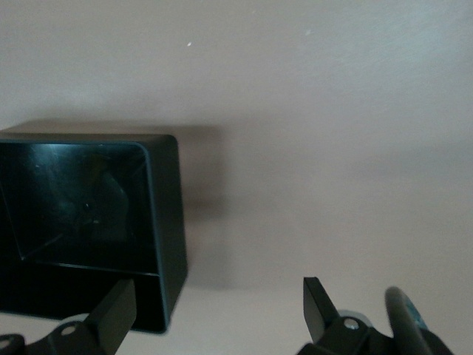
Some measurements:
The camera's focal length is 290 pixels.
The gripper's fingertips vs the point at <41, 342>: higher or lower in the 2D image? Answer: Higher.
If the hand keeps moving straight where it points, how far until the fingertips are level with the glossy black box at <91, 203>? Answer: Approximately 9.9 in.
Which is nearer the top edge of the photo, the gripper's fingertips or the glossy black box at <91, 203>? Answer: The glossy black box at <91, 203>.
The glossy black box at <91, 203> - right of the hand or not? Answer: no
